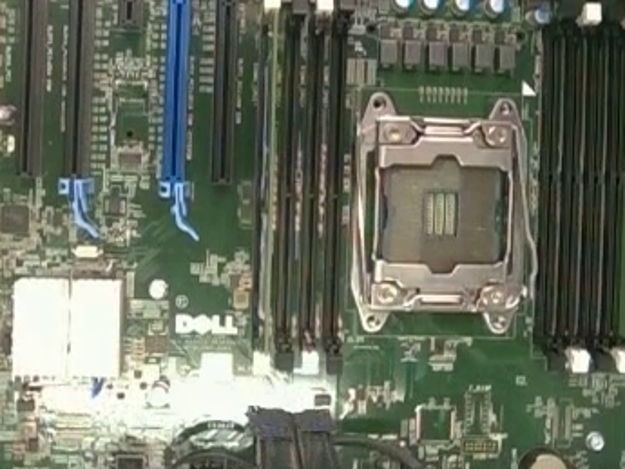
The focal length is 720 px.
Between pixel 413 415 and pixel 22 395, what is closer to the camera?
pixel 22 395

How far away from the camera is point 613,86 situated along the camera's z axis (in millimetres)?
323

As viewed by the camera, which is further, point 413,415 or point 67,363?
point 413,415

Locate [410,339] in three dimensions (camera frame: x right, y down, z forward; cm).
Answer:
(4.2, 4.6, 32.5)

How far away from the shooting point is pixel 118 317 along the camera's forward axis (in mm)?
300

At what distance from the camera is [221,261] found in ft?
1.018

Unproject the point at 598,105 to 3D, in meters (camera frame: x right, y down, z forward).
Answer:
(0.127, -0.058, 0.323)

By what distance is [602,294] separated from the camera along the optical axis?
332mm

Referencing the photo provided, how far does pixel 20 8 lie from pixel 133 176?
8.7cm

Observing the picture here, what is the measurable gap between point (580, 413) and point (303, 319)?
134 mm

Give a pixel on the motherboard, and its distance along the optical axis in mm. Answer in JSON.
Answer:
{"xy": [131, 250], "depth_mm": 305}

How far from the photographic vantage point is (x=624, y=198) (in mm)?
329

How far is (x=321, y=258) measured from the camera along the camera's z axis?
314mm

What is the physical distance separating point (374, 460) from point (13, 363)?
16.1 centimetres

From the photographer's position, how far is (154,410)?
312mm

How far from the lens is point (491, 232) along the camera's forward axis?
1.059ft
